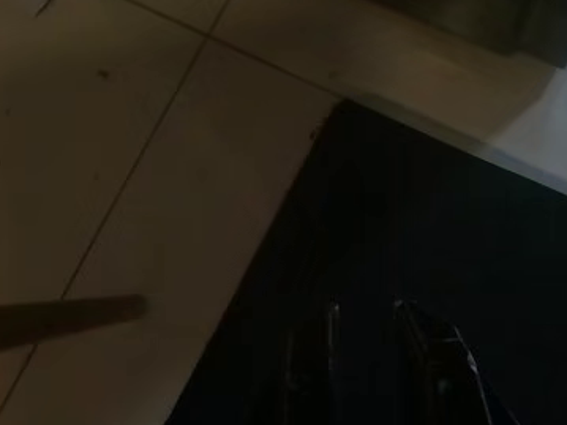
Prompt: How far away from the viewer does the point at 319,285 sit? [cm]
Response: 74.7cm

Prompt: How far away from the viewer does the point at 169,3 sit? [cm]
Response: 89.0cm

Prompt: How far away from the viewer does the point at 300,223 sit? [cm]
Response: 77.3cm

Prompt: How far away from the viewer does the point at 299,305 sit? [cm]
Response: 74.6cm

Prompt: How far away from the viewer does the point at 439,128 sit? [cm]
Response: 76.1cm

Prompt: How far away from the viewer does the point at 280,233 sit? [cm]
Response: 77.6cm

